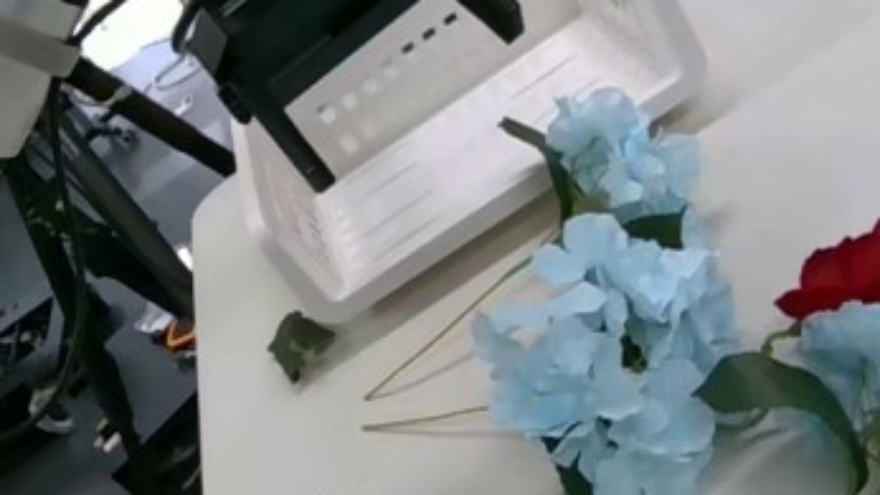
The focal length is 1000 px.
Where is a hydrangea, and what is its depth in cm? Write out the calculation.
Location: (604, 145)
Edges: (559, 113), (687, 200)
Size in the image = √((687 − 559)² + (200 − 113)²) = 155 px
Physical size ≈ 10.2 cm
Distance = focal length × physical size / size in the image = 1000 × 10.2 / 155 = 65.8 cm
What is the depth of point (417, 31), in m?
0.960
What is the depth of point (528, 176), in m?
0.769
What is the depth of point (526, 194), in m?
0.775
